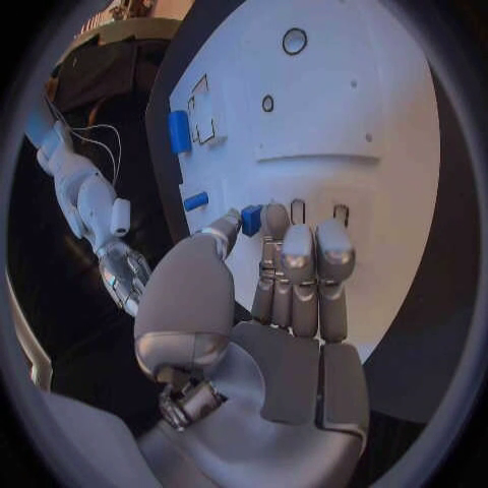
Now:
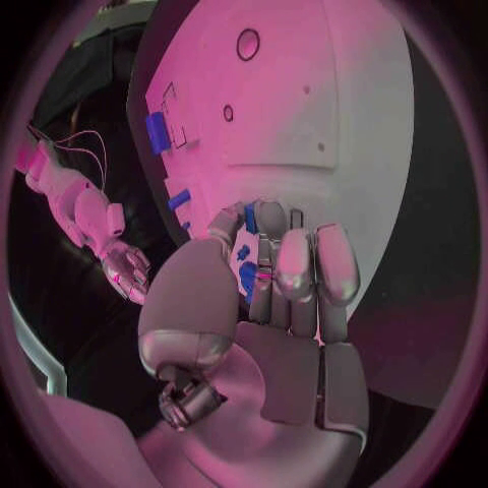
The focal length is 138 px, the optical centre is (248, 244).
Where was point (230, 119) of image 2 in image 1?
[270, 109]
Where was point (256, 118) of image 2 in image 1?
[301, 108]
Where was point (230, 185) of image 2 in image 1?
[260, 183]
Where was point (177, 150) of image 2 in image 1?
[199, 149]
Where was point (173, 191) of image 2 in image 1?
[187, 193]
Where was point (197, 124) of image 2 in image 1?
[227, 119]
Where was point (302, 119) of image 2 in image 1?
[349, 110]
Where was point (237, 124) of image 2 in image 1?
[277, 114]
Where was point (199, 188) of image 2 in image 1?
[220, 190]
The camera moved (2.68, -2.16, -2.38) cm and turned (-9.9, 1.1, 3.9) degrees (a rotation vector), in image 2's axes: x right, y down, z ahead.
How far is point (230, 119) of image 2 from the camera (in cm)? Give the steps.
Match in image 1: (270, 109)
Lens distortion: too large to triangulate
Estimated depth ≈ 10.6 cm
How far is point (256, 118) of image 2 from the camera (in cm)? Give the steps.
Match in image 1: (301, 108)
Lens distortion: too large to triangulate
Estimated depth ≈ 9.2 cm
